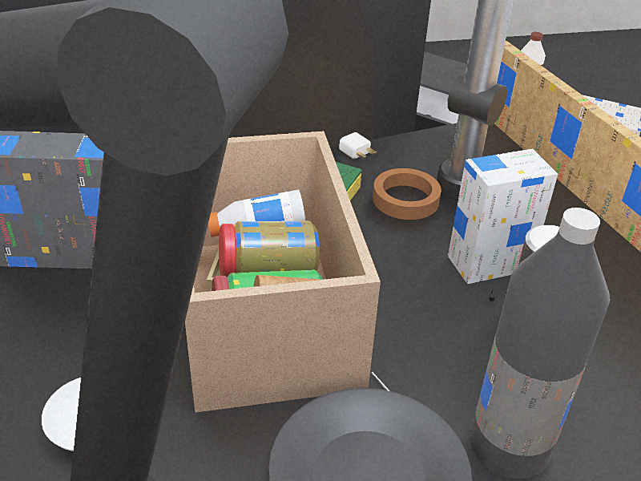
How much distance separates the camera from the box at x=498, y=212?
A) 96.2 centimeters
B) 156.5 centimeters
A)
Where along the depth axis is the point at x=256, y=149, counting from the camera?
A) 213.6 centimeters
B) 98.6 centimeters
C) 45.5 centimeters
B)
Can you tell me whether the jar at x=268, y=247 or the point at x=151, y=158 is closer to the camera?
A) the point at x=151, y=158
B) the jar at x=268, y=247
A)
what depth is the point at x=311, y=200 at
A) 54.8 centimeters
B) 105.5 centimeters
B)
